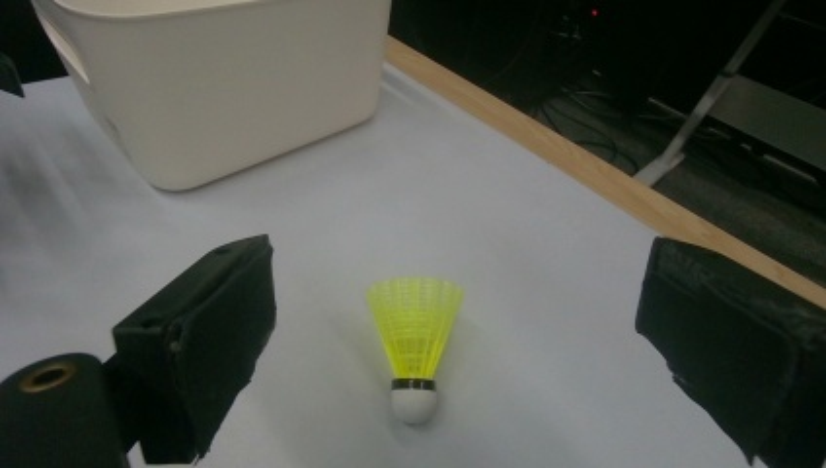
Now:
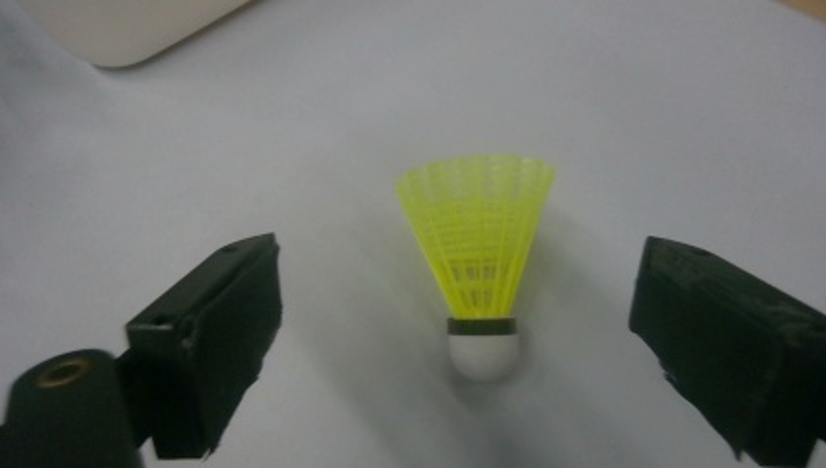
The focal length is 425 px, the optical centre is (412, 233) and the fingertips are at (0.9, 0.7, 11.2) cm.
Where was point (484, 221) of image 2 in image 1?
[419, 316]
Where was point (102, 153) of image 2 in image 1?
[152, 248]
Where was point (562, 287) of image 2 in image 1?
[469, 367]
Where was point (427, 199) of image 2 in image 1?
[386, 300]
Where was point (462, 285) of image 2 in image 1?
[403, 357]
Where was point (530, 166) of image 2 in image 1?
[449, 286]
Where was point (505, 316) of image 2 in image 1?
[429, 378]
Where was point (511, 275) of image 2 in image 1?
[434, 352]
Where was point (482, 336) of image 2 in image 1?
[414, 389]
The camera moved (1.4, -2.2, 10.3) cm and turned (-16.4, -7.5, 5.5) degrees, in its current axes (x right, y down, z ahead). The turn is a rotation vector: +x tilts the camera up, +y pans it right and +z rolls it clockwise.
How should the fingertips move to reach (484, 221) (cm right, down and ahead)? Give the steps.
Match in image 1: (419, 316)
Lens distortion: small
Without the rotation = (419, 316) rotated by (16.4, 7.5, -5.5) degrees = (477, 190)
Parallax in y = 190 - 221 = -31 px
Pixels from centre = 190 - 233 = -43 px
Depth = (focal length * move down - pixels from centre * move ahead) / parallax = (425 * (-2.2) - (-43) * 10.3) / (-31) = (-935 - (-442.9)) / (-31) = -492.1 / (-31) = 15.9 cm
Right of the camera = (x - centre x) * depth / focal length = (484 - 412) * 15.9 / 425 = 2.7 cm
Down from the camera = (y - centre y) * depth / focal length = (221 - 233) * 15.9 / 425 = -0.4 cm
Offset = (right, down, depth) - fingertips = (2.7, -0.4, 15.9) - (0.9, 0.7, 11.2) = (1.8, -1.1, 4.7) cm
If I closed now, would that point be between the fingertips? no
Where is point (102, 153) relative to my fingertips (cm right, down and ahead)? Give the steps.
Match in image 1: (152, 248)
Lens distortion: small
Without the rotation = (152, 248) rotated by (16.4, 7.5, -5.5) degrees = (215, 149)
Parallax in x = 215 - 102 = 113 px
Pixels from centre = 215 - 412 = -197 px
Depth = (focal length * move right - pixels from centre * move ahead) / parallax = (425 * 1.4 - (-197) * 10.3) / 113 = (595 - (-2029.1)) / 113 = 2624.1 / 113 = 23.2 cm
Right of the camera ≈ -17.1 cm
Down from the camera ≈ -4.4 cm
Offset = (right, down, depth) - fingertips = (-17.1, -4.4, 23.2) - (0.9, 0.7, 11.2) = (-18.0, -5.1, 12.0) cm
If I closed now, would that point be between the fingertips? no
